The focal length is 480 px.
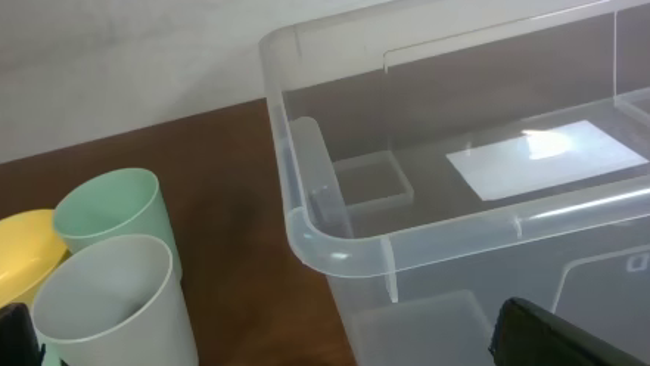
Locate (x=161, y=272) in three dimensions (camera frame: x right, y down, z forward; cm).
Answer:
(-9.5, 5.2, 27.2)

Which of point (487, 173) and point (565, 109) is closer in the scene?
point (487, 173)

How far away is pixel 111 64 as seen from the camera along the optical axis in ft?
1.81

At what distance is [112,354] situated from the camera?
0.740ft

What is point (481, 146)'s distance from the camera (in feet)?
1.42

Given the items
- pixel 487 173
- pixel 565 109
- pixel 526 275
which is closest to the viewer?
pixel 526 275

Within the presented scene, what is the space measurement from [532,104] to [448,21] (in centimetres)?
11.7

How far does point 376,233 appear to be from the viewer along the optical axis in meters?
0.36

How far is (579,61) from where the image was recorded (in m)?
0.43

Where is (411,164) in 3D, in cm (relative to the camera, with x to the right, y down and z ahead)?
(7.4, -1.7, 42.7)

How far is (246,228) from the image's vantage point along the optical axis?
401 millimetres

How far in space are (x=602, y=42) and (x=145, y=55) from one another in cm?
47.0

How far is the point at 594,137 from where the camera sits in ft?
1.37

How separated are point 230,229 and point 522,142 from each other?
260 millimetres

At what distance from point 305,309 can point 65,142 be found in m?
0.45

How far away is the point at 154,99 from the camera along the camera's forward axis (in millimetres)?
586

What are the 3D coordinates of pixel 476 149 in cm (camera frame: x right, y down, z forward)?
(13.0, -2.9, 43.1)

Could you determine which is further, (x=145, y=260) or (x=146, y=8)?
(x=146, y=8)

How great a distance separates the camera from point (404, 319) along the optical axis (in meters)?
0.20

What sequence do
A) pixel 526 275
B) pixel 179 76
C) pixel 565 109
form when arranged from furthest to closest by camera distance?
pixel 179 76
pixel 565 109
pixel 526 275

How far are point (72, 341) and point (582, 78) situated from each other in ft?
1.44

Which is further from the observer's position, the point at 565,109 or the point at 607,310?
the point at 565,109

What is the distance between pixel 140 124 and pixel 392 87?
1.159 ft
